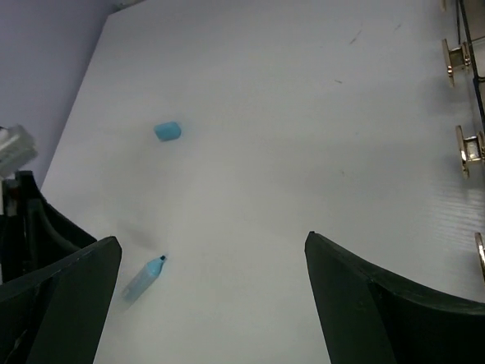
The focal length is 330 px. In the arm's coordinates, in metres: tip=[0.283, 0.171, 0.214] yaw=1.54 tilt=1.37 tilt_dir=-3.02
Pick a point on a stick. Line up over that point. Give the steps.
Stick: at (144, 278)
Where the gripper would land: (344, 294)
Error right in the image ≈ -0.254 m
Error up in the image ≈ 0.044 m
Image right, in the arm's axes = (cos(yaw), sin(yaw)) = (cos(1.54), sin(1.54)) = (0.031, 1.000)
Image up, in the arm's axes = (-sin(yaw), cos(yaw)) = (-1.000, 0.031)
Move = error right × image right + error up × image up = -0.254 × (0.031, 1.000) + 0.044 × (-1.000, 0.031) = (-0.052, -0.253) m
Goal = tip + move = (0.283, 0.171) + (-0.052, -0.253) = (0.231, -0.082) m
Length of the move = √((-0.052)² + (-0.253)²) = 0.258 m
Already lined up (within 0.02 m)? 0.258 ≥ 0.02, so no
